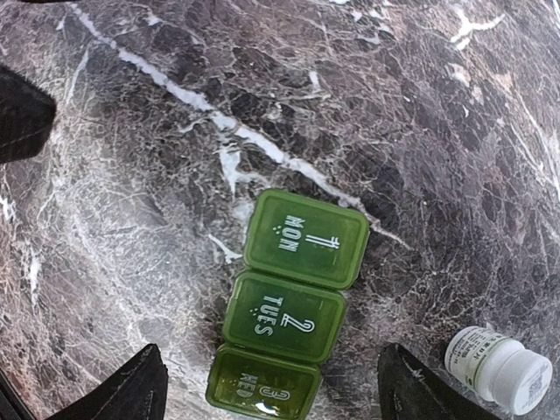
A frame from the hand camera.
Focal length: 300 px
From the camera's view, which side of the small white bottle at (491, 362), left or right, is farther from the gripper?
(A) right
(B) left
Answer: (A)
Suppose the small white bottle at (491, 362) gets flicked horizontally so it leaves the picture as soon as possible. Does it go left or right?
(A) left
(B) right
Answer: (B)
